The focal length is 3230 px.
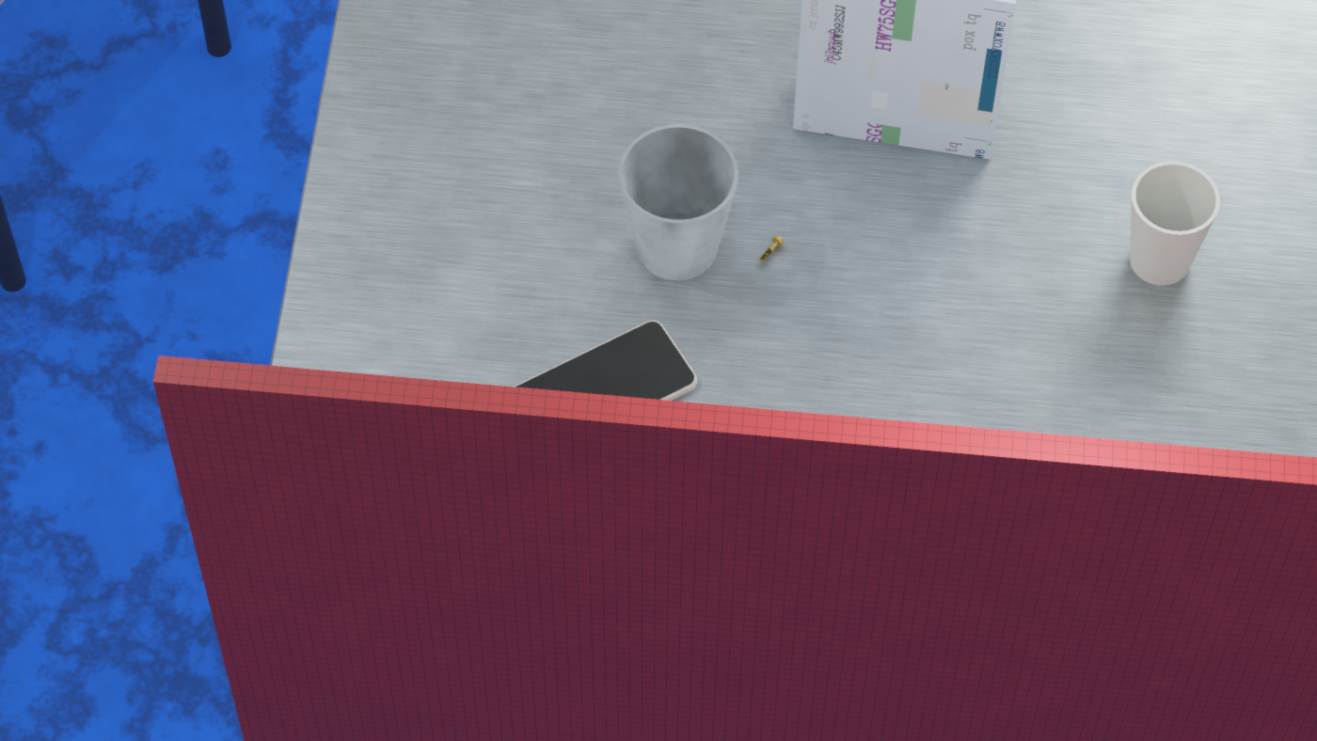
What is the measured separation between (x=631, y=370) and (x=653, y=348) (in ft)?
0.083

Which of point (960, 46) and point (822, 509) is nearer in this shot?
point (822, 509)

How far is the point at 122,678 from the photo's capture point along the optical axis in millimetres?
3313

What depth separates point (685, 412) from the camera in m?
2.079

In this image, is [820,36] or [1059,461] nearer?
[1059,461]

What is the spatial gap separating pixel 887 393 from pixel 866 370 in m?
0.026

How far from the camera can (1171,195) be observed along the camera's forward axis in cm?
249.6

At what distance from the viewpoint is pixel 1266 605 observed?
2201 millimetres

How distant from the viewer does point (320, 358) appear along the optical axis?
247.7 centimetres

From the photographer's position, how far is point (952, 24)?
2.436 meters

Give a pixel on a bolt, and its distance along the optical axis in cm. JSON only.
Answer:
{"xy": [776, 243], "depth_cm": 252.6}

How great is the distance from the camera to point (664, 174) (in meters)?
2.506

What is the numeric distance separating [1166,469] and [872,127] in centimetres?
59.0

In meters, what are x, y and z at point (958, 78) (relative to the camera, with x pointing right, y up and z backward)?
(0.231, 0.225, -2.492)

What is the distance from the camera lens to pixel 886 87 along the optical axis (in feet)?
8.265

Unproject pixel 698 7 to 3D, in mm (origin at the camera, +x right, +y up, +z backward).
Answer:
(33, 298, -2652)

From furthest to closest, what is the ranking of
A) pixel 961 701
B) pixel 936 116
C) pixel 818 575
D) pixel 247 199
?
pixel 247 199 > pixel 936 116 > pixel 961 701 > pixel 818 575

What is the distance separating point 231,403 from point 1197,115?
897mm
